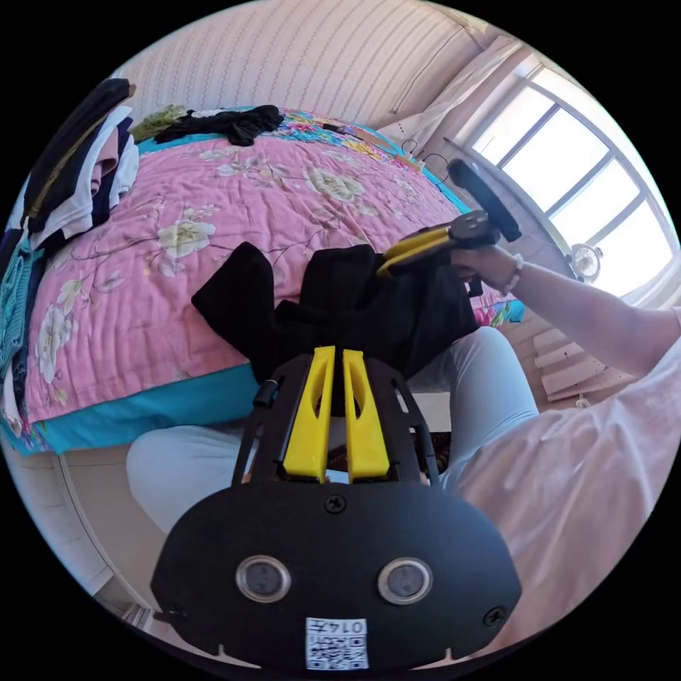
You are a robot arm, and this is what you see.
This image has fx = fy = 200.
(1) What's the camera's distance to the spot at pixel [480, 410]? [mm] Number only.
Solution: 358
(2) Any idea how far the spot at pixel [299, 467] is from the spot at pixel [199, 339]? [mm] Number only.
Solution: 256
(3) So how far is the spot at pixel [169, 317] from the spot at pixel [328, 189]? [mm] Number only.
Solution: 538
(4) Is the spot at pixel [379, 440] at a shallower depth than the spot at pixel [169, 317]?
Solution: yes
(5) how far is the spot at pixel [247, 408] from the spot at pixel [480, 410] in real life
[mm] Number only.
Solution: 456
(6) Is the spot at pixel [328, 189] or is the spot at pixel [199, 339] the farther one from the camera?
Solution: spot at pixel [328, 189]
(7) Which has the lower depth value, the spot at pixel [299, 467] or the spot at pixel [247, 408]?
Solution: spot at pixel [299, 467]
